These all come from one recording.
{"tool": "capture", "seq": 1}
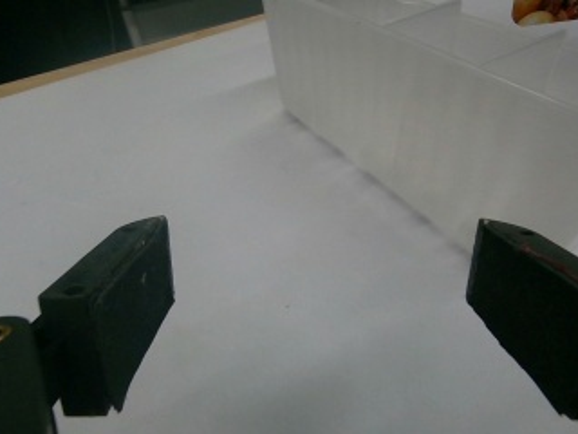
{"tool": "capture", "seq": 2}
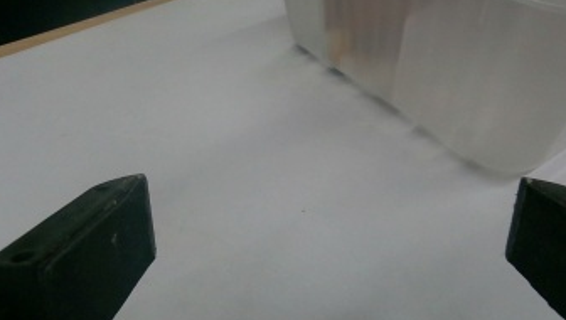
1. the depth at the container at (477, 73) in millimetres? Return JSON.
{"result_mm": 164}
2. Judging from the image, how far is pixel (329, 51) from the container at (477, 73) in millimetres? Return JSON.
{"result_mm": 125}
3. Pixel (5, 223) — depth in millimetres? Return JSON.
{"result_mm": 213}
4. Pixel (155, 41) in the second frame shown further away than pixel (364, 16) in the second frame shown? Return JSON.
{"result": true}
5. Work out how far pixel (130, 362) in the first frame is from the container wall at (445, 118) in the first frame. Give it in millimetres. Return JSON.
{"result_mm": 153}
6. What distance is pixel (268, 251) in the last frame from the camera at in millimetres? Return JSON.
{"result_mm": 178}
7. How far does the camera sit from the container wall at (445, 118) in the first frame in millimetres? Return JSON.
{"result_mm": 169}
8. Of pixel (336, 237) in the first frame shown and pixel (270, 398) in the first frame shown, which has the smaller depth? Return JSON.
{"result": "pixel (270, 398) in the first frame shown"}
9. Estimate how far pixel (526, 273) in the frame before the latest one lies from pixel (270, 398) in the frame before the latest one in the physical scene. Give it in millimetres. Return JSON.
{"result_mm": 113}
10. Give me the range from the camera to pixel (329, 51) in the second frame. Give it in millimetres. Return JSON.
{"result_mm": 269}
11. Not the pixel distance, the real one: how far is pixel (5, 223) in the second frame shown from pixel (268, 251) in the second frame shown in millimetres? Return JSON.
{"result_mm": 156}
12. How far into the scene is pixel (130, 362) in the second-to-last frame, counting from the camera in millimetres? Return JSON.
{"result_mm": 79}
